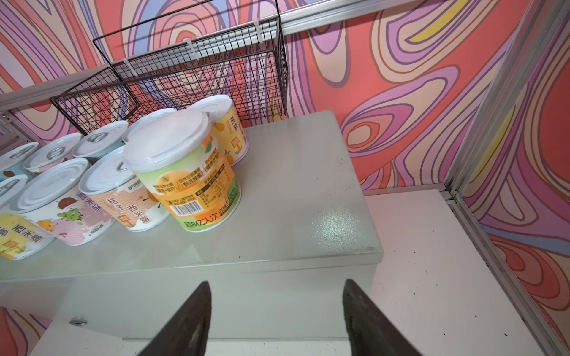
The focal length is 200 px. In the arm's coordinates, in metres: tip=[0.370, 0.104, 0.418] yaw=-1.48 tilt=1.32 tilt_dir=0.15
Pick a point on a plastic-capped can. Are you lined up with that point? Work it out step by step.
Plastic-capped can: pixel (109, 183)
Where the gripper would land, going straight down: (291, 325)
Gap right in the image ≈ -0.156 m
Gap up in the image ≈ 0.104 m
Image right, in the arm's axes = (cos(yaw), sin(yaw)) = (cos(-1.48), sin(-1.48)) = (0.091, -0.996)
Image up, in the arm's axes = (-sin(yaw), cos(yaw)) = (0.996, 0.091)
Move = gap right * image right + gap up * image up = -0.156 * (0.091, -0.996) + 0.104 * (0.996, 0.091) = (0.089, 0.165) m
Goal = tip + move = (0.370, 0.104) + (0.089, 0.165) = (0.459, 0.269) m
Length of the move = sqrt(0.089^2 + 0.165^2) = 0.187 m
Lined up (within 0.02 m)? 0.187 >= 0.02, so no
